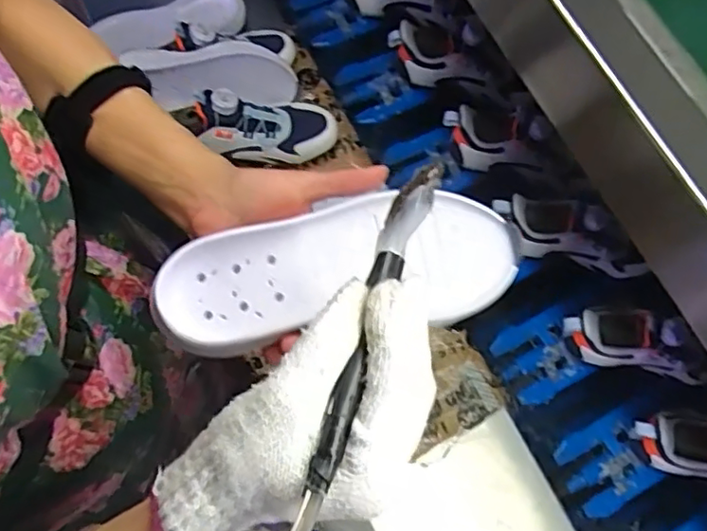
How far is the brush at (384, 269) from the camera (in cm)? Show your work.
Edge pixels: (424, 167), (309, 491)
Physical span across the view ≈ 16.2 cm
Span in the image = √((424 - 309)² + (491 - 167)²) = 344 px
Focal length ≈ 600 px
Depth = focal length · physical span / span in the image = 600 · 16.2 / 344 = 28.3 cm
